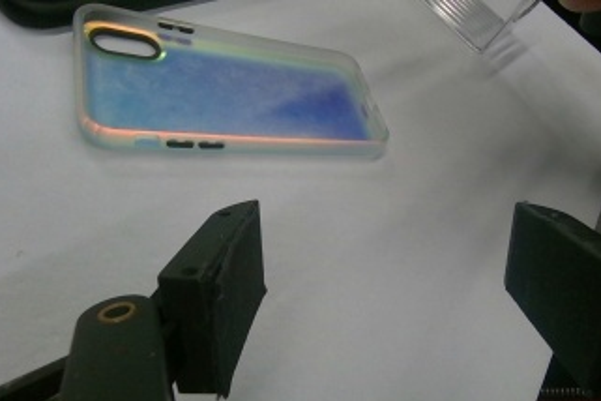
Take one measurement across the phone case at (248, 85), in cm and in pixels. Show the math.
Real size ≈ 15.2 cm
Edges: (77, 75), (367, 92)
Apparent size = √((367 - 77)² + (92 - 75)²) = 290 px
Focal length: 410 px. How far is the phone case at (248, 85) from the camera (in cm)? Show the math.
Depth = focal length × real size / apparent size = 410 × 15.2 / 290 = 21.5 cm
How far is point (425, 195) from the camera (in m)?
0.231
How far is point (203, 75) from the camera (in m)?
0.203
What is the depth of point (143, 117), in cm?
17.7
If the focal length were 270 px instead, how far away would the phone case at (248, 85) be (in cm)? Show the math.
Depth = focal length × real size / apparent size = 270 × 15.2 / 290 = 14.2 cm
